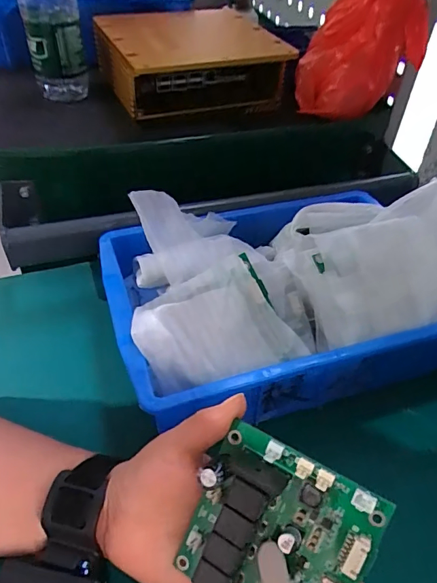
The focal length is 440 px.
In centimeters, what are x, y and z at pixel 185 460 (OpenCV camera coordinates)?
(-1.9, 9.4, 24.3)

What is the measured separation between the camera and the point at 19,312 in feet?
1.54

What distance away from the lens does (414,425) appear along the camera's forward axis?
37.2cm

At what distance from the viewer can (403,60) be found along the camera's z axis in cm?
49.0

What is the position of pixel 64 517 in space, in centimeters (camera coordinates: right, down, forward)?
(-8.9, 13.2, 25.3)

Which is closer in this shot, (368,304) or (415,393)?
(368,304)

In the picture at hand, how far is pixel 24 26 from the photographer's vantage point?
463 millimetres

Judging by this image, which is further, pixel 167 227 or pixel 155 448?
pixel 167 227

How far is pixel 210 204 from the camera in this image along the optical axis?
1.474 ft

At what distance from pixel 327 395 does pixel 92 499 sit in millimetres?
211

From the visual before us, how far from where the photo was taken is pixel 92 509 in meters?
0.25

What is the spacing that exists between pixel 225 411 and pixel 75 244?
0.26 metres

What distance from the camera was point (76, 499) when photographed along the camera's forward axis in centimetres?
25.7

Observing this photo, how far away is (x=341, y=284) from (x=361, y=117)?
10.80 inches

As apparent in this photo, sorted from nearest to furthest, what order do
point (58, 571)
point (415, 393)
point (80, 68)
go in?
point (58, 571) < point (415, 393) < point (80, 68)

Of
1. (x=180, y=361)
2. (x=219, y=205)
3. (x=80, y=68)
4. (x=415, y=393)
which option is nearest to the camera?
(x=180, y=361)

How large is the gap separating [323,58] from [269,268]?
0.879 feet

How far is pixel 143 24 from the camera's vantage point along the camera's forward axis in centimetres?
52.7

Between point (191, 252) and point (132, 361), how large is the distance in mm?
103

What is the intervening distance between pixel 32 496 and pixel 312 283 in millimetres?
249

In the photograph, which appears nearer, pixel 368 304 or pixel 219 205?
pixel 368 304

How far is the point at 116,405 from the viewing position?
0.38 metres

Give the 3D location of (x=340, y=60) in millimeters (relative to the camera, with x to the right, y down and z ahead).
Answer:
(128, -241, 475)
